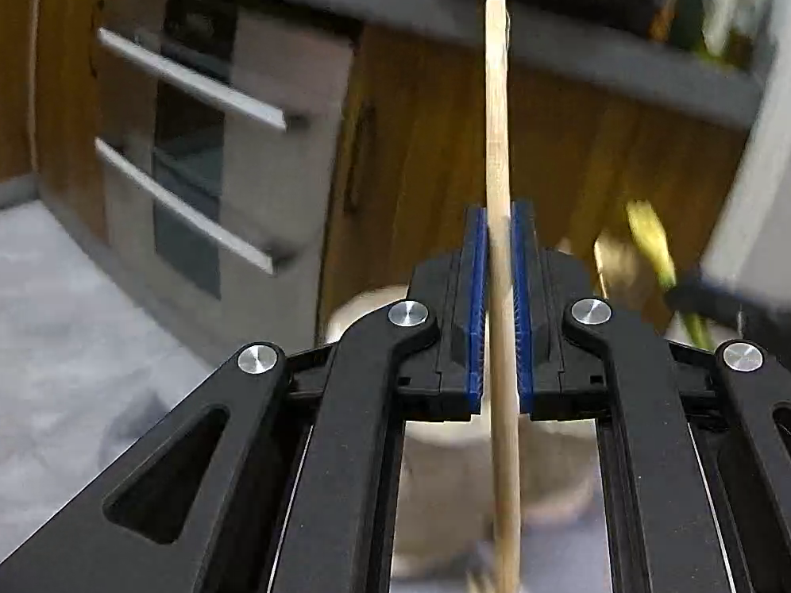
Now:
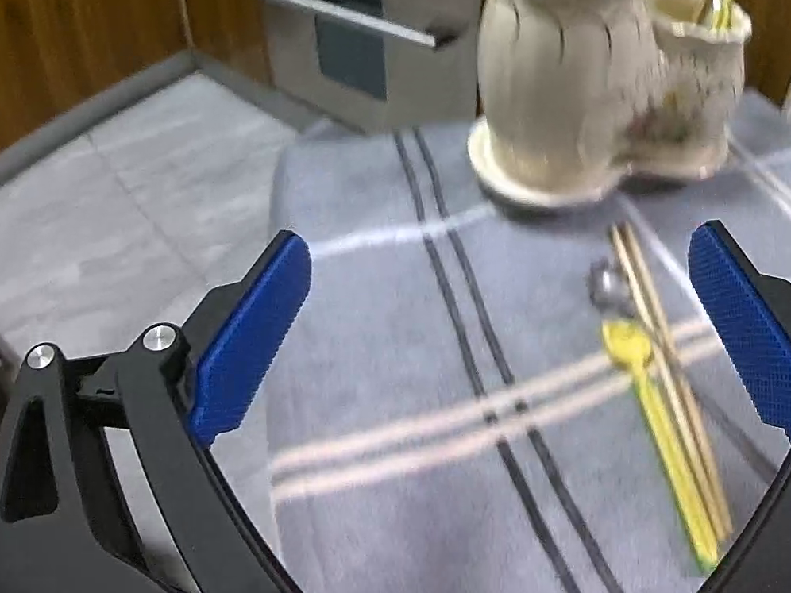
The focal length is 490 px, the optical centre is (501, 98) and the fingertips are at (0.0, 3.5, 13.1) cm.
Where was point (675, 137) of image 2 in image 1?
[536, 490]
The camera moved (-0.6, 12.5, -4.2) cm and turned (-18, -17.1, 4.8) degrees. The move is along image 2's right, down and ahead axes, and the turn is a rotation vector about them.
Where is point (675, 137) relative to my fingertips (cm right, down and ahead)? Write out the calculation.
In image 1: (536, 490)
Lens distortion: too large to triangulate
Depth by eye ~ 28.8 cm
Right of the camera ~ 10.7 cm
Down from the camera ~ 2.4 cm
Offset = (right, down, depth) - fingertips = (10.7, 2.4, 28.8) - (0.0, 3.5, 13.1) = (10.7, -1.1, 15.7) cm
If I closed now, would that point be between the fingertips? no
